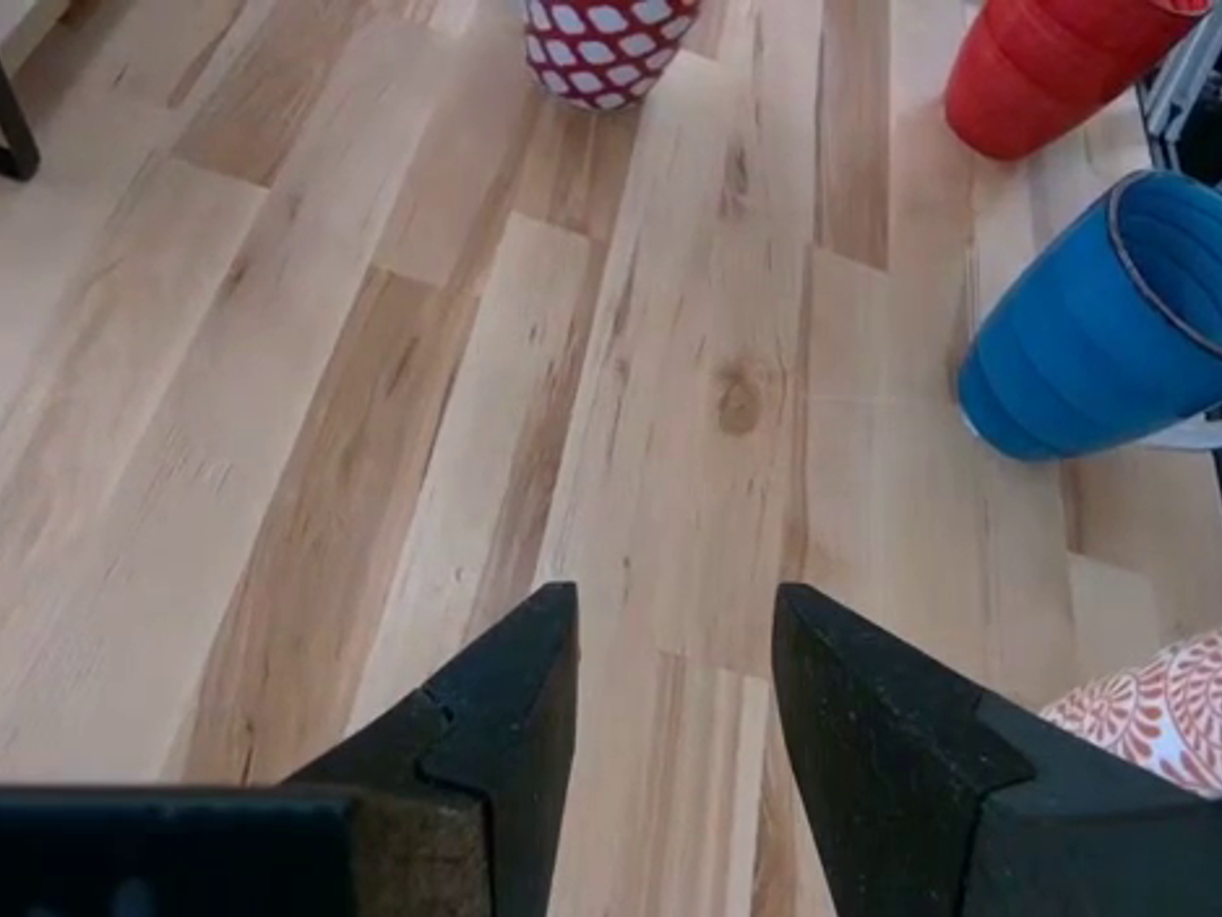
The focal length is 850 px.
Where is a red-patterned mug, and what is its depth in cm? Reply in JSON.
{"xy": [600, 42], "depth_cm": 35.2}
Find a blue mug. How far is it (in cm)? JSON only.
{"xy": [1152, 321], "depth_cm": 28.3}
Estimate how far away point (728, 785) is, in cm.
27.2
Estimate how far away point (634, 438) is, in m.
0.319
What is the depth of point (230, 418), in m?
0.277
